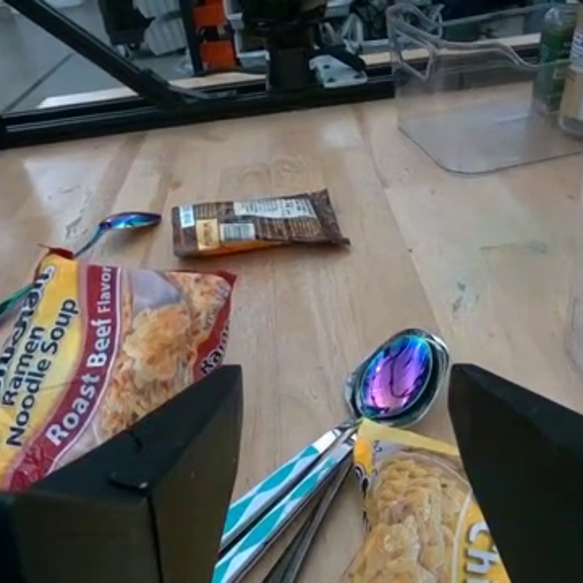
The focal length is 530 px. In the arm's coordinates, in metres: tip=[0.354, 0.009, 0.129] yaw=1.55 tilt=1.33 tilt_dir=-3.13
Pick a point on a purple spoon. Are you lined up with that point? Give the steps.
Purple spoon: pixel (400, 376)
Where the gripper would land if lowered straight down: below the picture
Error right in the picture ≈ 0.028 m
Error up in the picture ≈ 0.100 m
Picture right, in the arm's axes = (cos(yaw), sin(yaw)) = (cos(1.55), sin(1.55)) = (0.021, 1.000)
Picture up, in the arm's axes = (-sin(yaw), cos(yaw)) = (-1.000, 0.021)
Move = error right * picture right + error up * picture up = 0.028 * (0.021, 1.000) + 0.100 * (-1.000, 0.021) = (-0.099, 0.030) m
New position = tip + move = (0.354, 0.009) + (-0.099, 0.030) = (0.255, 0.039) m
Length of the move = sqrt((-0.099)^2 + 0.030^2) = 0.103 m
Lined up (within 0.02 m)? 0.103 >= 0.02, so no
